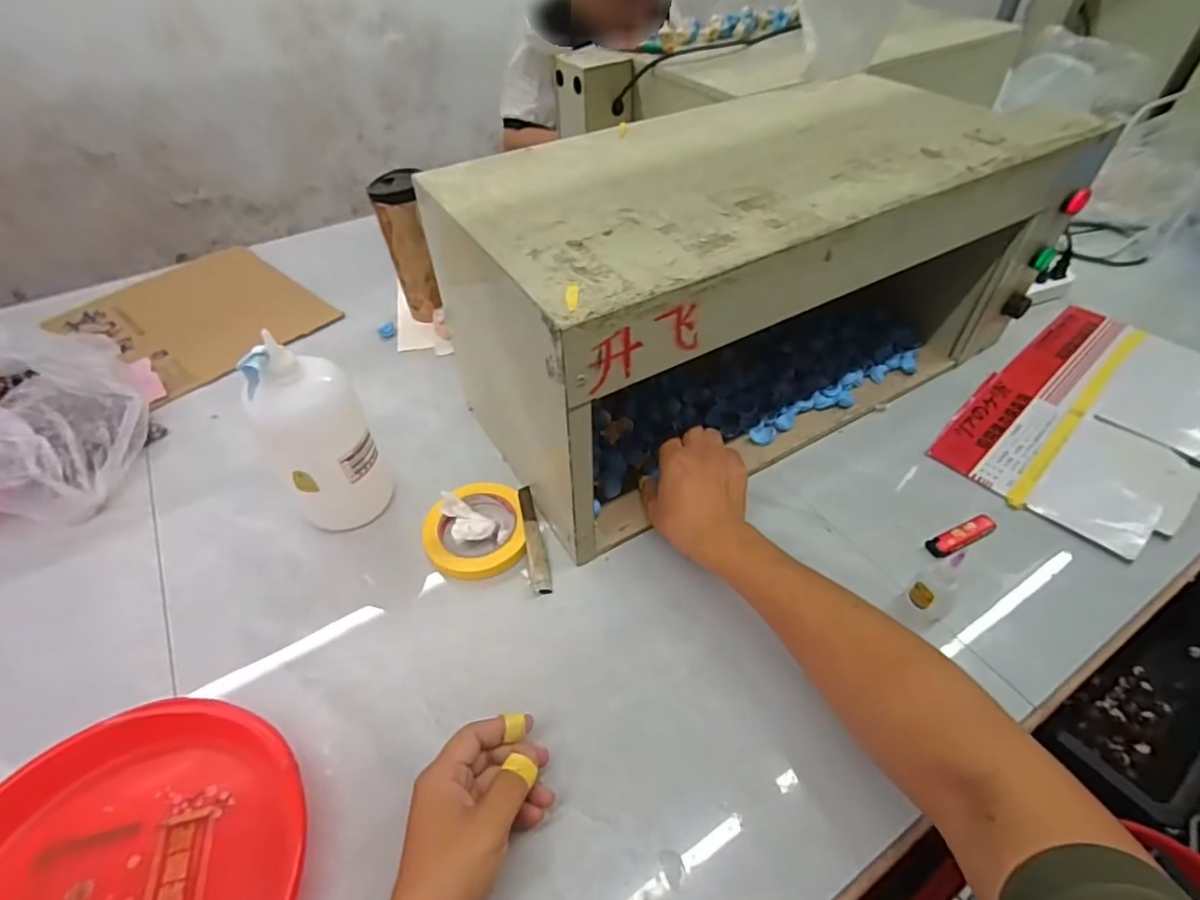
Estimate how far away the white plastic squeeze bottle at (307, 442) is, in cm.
55.5
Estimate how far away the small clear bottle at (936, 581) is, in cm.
50.8
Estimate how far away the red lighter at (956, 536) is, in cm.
58.3
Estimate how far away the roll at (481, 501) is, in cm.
59.0
